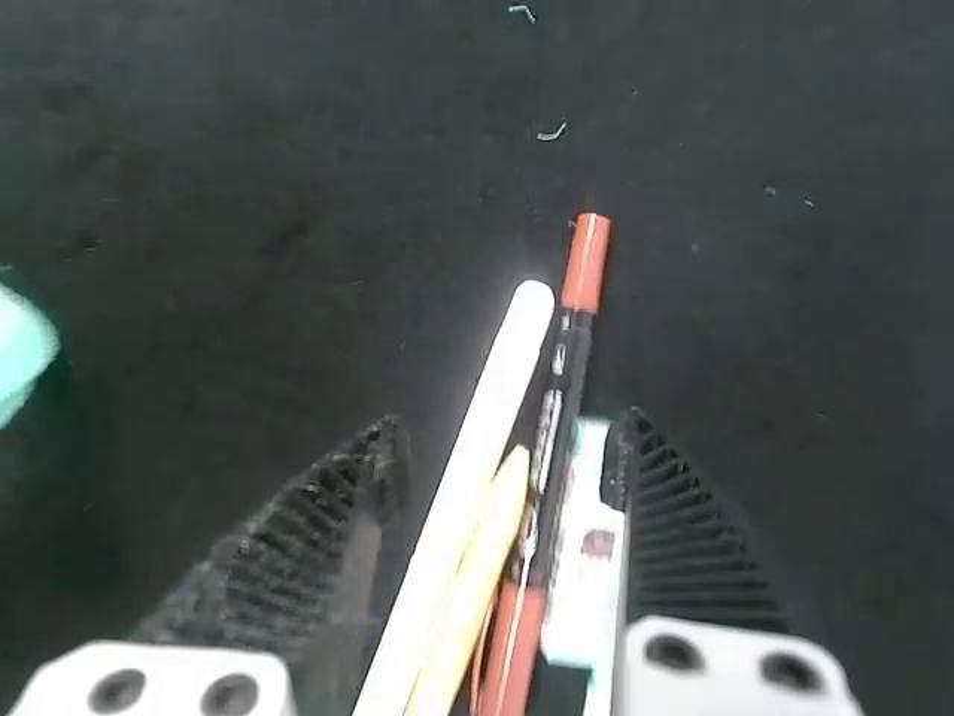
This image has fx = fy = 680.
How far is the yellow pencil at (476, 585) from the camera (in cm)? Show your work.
Real size ~ 1.1 cm
Edge pixels: (454, 577), (494, 593)
Size in pixels = sqrt((494 - 454)**2 + (593 - 577)**2) = 43 px
Distance from the camera = focal length * real size / size in pixels = 680 * 1.1 / 43 = 17.4 cm
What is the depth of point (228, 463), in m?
0.185
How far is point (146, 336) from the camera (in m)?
0.184
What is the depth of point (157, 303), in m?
0.184
